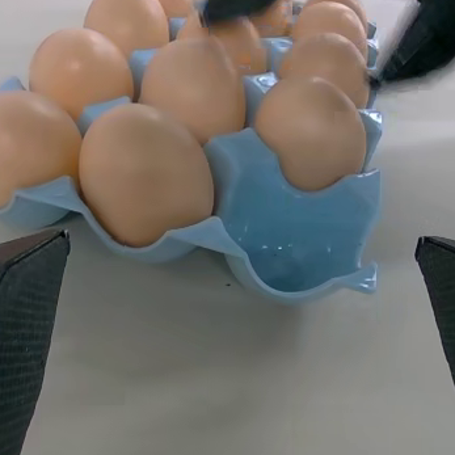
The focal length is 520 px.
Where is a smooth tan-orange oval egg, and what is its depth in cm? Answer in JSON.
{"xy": [308, 123], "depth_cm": 15.1}
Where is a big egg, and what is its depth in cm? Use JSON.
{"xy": [125, 12], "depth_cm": 19.6}
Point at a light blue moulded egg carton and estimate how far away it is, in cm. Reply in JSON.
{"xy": [291, 243], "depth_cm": 15.2}
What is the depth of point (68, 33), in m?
0.17
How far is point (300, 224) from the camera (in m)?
0.15
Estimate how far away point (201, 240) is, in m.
0.12
